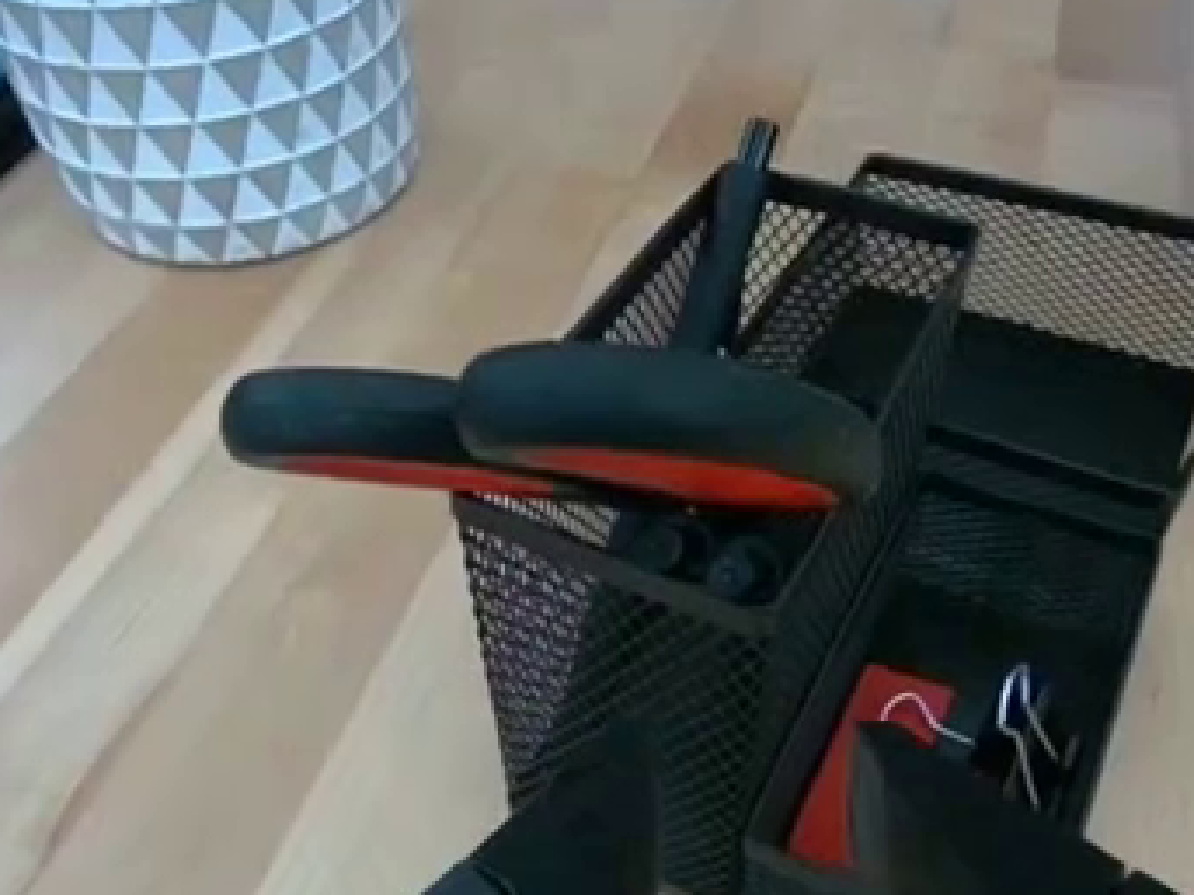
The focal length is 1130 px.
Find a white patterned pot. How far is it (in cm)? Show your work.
Location: (203, 57)
Opposite edges: (22, 102), (412, 102)
Size in pixels = 412 − 22 = 390 px
True size ≈ 12.3 cm
Depth = focal length × true size / size in pixels = 1130 × 12.3 / 390 = 35.6 cm
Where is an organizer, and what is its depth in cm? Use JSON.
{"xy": [621, 649], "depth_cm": 17.4}
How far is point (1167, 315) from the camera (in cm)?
30.8
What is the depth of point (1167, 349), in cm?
31.6
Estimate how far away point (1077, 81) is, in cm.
45.0
